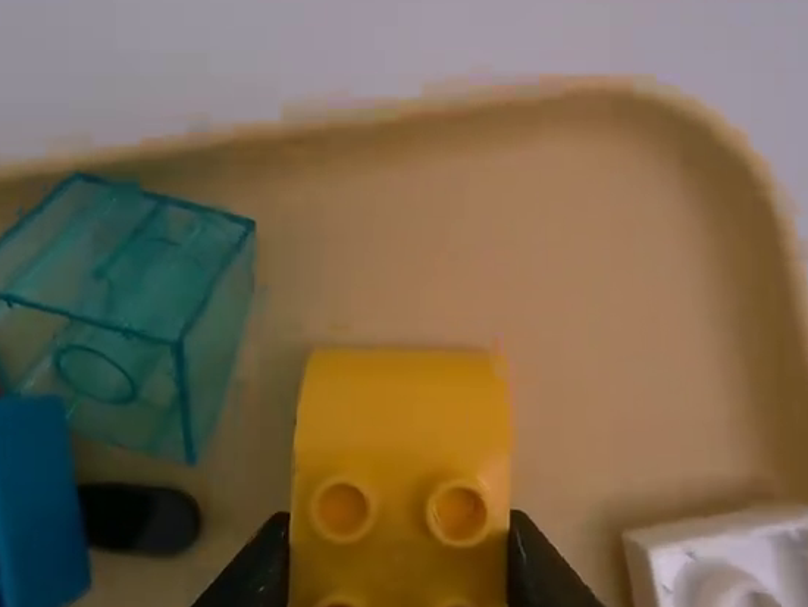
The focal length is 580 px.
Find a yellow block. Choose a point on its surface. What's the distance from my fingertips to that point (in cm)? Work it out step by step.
Where the fingertips would meet: pixel (390, 545), depth ≈ 9.5 cm
Yellow block: pixel (398, 523), depth ≈ 8.3 cm
Forward = object depth − fingertip depth = 8.3 − 9.5 = -1.2 cm
Right of the fingertips ≈ 0.1 cm
Down from the fingertips ≈ -0.8 cm
Total distance = √(forward² + right² + down²) = √((-1.2)² + 0.1² + (-0.8)²) = 1.4 cm
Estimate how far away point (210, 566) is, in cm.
10.1
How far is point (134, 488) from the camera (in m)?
0.099
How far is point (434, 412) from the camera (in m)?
0.088
